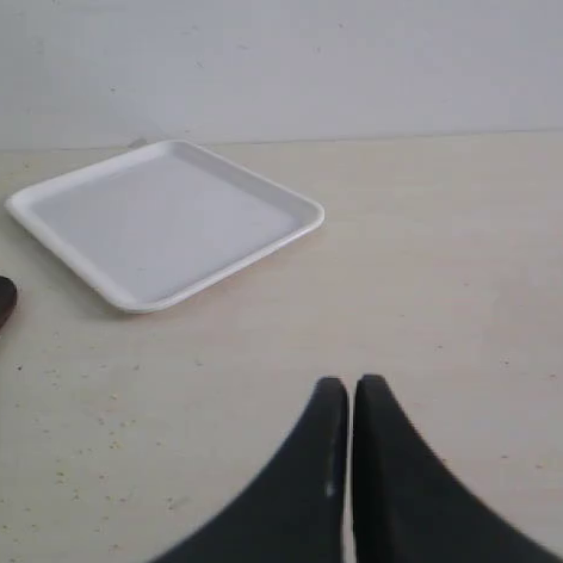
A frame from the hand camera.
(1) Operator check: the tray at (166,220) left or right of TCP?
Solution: Left
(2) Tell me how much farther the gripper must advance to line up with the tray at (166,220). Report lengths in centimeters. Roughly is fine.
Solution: 41 centimeters
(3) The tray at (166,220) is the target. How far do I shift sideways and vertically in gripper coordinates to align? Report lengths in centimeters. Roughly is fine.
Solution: Left 16 centimeters, then down 8 centimeters
